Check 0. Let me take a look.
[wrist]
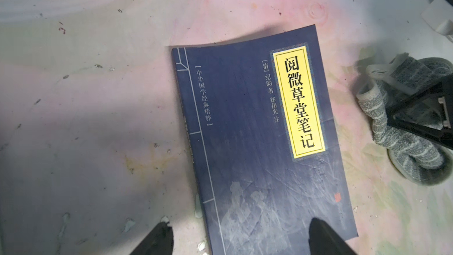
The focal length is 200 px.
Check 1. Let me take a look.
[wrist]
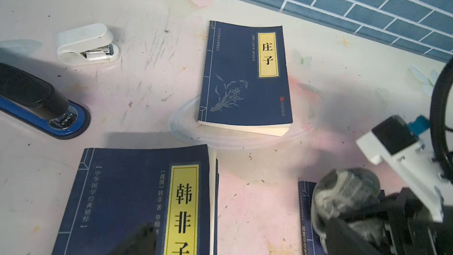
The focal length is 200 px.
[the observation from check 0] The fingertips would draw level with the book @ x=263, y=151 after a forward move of 7 centimeters.
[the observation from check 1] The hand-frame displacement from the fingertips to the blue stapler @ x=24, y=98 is 19 centimeters left, 2 centimeters up and 10 centimeters forward.
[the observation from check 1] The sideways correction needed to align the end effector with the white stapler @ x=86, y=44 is 19 centimeters left.
